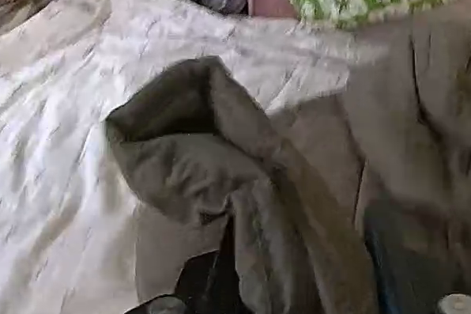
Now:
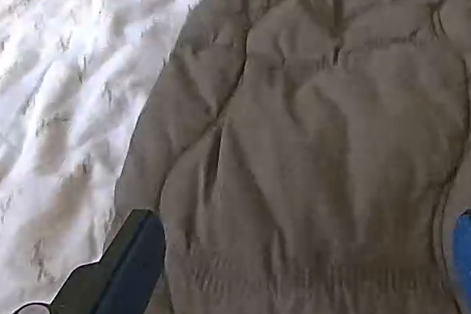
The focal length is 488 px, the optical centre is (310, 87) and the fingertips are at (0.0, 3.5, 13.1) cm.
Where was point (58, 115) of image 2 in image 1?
[109, 169]
